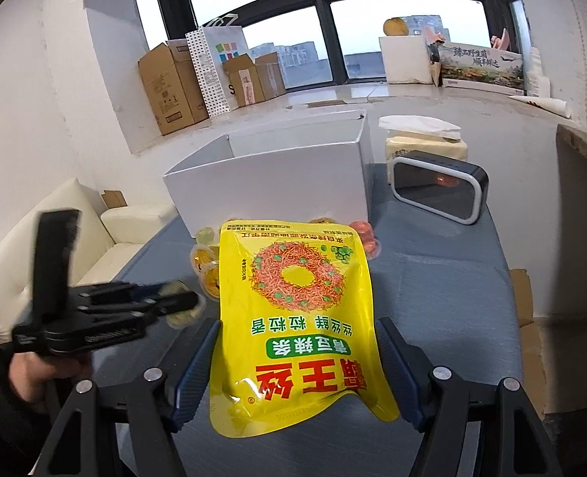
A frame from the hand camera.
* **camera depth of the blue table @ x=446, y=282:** 22.1 cm
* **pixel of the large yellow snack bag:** x=300, y=321
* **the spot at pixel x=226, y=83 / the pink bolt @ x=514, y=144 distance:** no pink bolt in this image
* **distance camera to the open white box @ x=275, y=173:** 29.1 cm
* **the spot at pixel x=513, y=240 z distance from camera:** 50.4 cm
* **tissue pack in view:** yes
